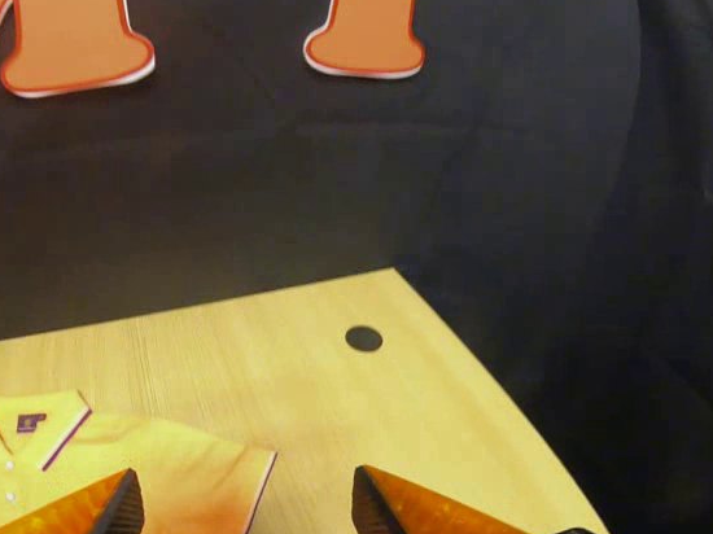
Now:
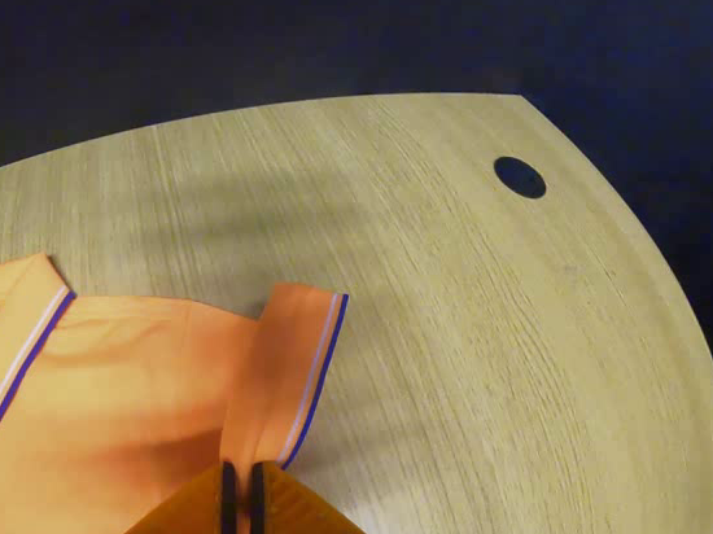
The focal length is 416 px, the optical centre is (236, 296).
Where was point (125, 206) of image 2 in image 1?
[120, 367]
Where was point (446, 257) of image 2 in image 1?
[294, 394]
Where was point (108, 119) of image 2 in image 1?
[111, 312]
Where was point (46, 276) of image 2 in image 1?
[76, 401]
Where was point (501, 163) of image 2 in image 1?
[352, 331]
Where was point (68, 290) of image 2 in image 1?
[88, 409]
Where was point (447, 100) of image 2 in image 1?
[328, 289]
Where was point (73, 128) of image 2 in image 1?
[90, 316]
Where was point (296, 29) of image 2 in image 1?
[217, 262]
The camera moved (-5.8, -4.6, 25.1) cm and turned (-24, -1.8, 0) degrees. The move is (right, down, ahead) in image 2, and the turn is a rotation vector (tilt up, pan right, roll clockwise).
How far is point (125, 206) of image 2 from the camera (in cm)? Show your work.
Match in image 1: (120, 367)
Lens distortion: too large to triangulate
Depth by eye ~ 30.4 cm
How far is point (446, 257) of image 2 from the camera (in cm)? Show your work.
Match in image 1: (294, 394)
Lens distortion: too large to triangulate
Depth by eye ~ 26.6 cm
